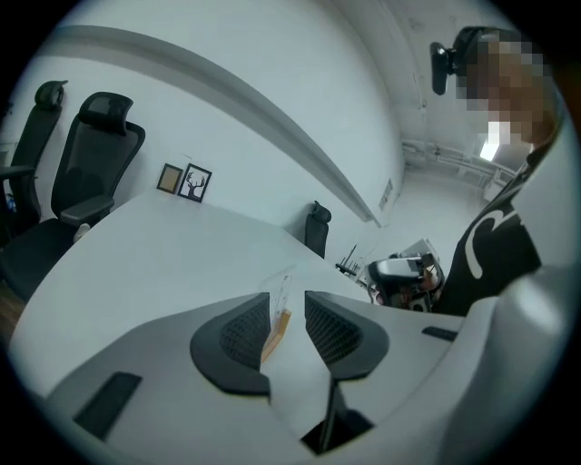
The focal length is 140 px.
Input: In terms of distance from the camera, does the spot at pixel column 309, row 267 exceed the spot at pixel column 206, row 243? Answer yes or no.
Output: yes
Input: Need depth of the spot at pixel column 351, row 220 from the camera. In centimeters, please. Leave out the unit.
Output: 181.4
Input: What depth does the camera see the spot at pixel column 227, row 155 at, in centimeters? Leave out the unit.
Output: 72.1
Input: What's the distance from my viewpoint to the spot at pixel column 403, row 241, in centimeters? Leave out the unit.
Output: 209.3
